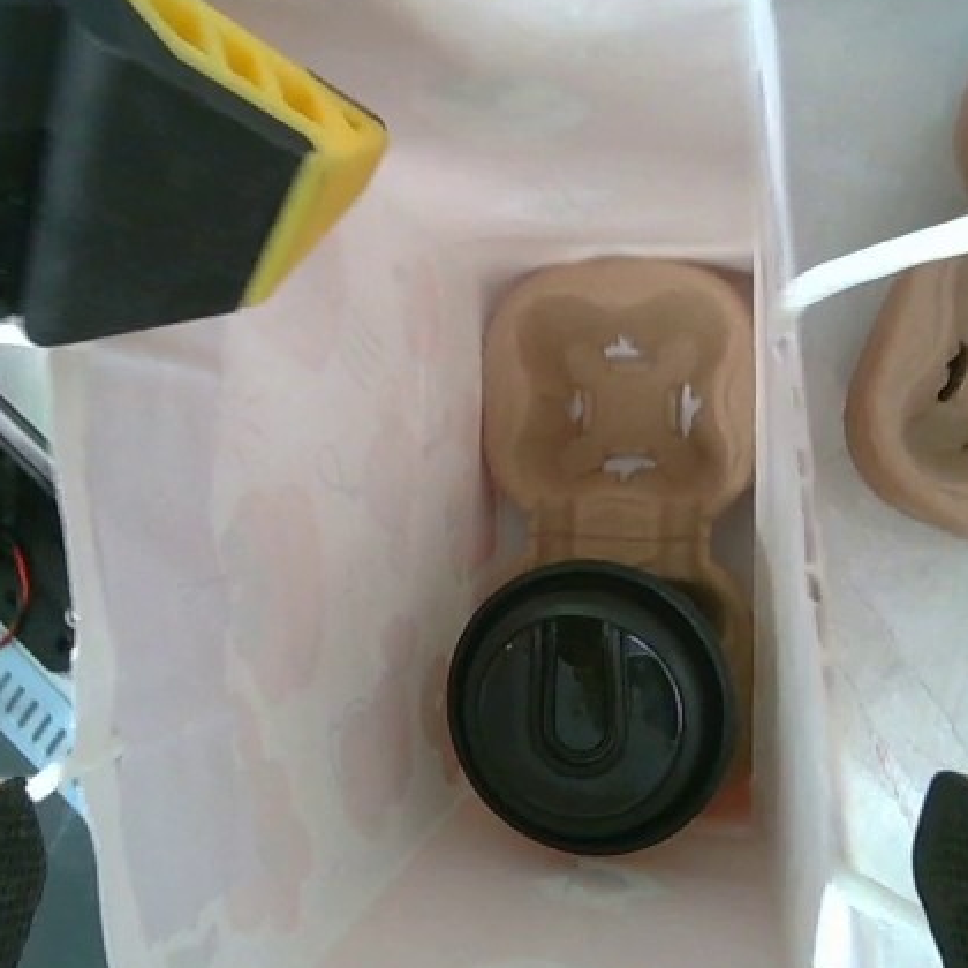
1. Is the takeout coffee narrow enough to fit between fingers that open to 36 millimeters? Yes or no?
no
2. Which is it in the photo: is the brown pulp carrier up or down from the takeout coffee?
up
